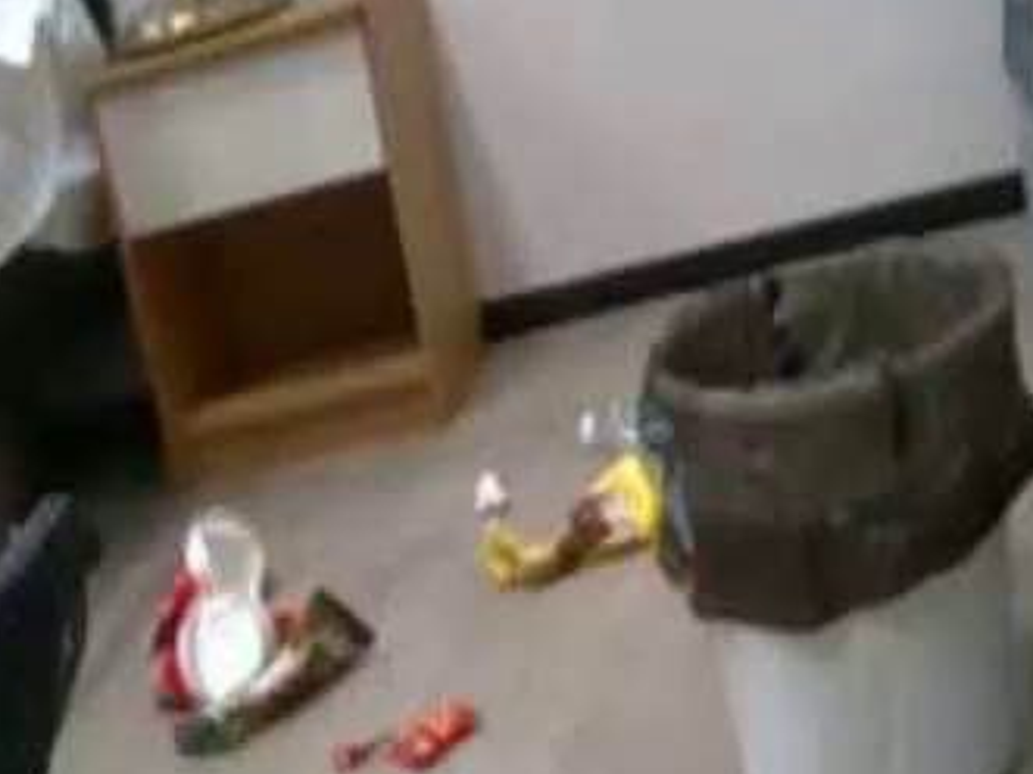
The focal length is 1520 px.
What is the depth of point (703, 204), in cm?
220.8
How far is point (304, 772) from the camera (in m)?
1.330
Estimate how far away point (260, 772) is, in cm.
134.9
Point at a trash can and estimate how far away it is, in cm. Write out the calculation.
Location: (847, 435)
Edges: (687, 595), (1006, 517)
Size in pixels = √((1006 - 687)² + (595 - 517)²) = 328 px
Physical size ≈ 21.2 cm
Distance = focal length · physical size / size in pixels = 1520 · 21.2 / 328 = 98.2 cm
